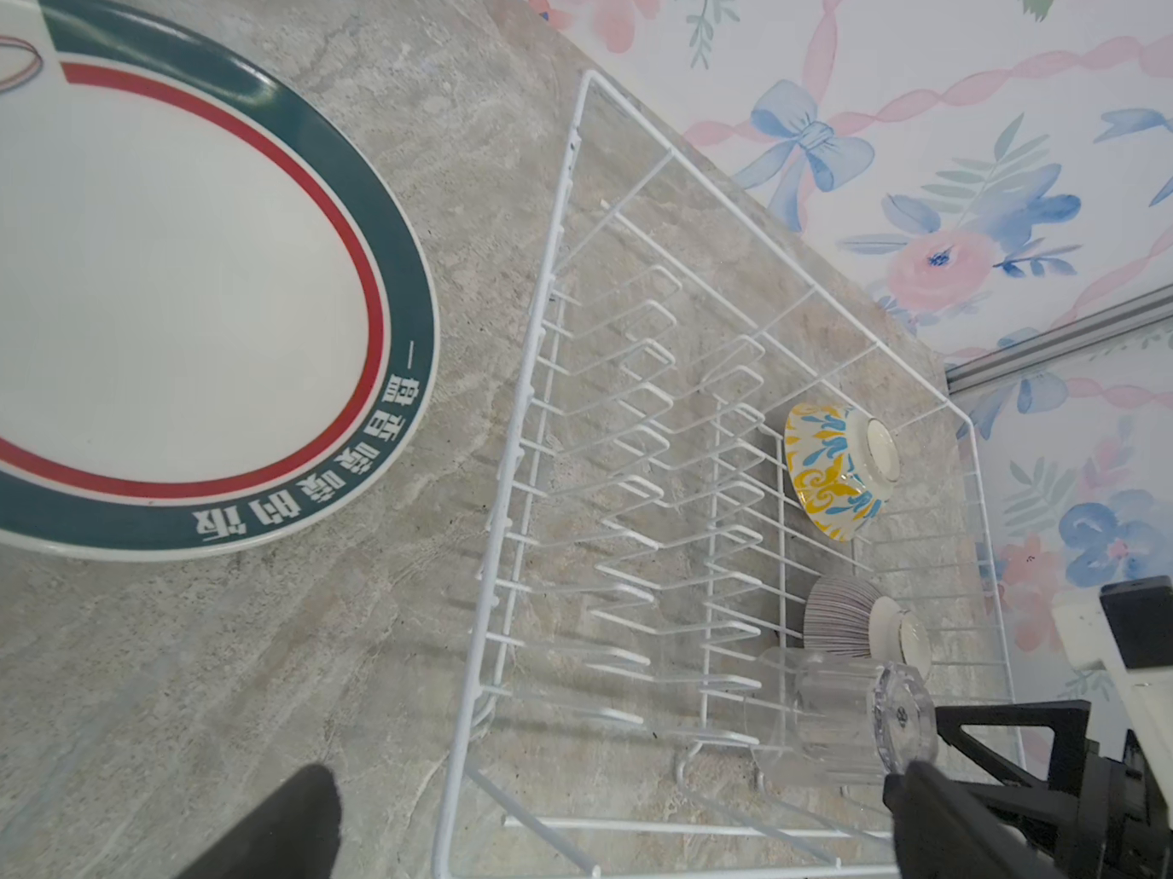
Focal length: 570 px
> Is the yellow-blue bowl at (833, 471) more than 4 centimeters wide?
yes
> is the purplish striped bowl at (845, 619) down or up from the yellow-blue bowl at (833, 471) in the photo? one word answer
down
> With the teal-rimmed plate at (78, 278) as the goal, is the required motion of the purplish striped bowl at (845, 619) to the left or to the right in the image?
left
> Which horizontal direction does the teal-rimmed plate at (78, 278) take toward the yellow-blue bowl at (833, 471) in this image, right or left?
right
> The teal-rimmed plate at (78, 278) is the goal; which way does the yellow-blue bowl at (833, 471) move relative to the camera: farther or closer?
closer
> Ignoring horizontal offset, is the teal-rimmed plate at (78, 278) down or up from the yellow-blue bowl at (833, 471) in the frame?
up
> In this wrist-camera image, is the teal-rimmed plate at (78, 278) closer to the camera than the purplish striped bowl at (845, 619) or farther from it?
closer
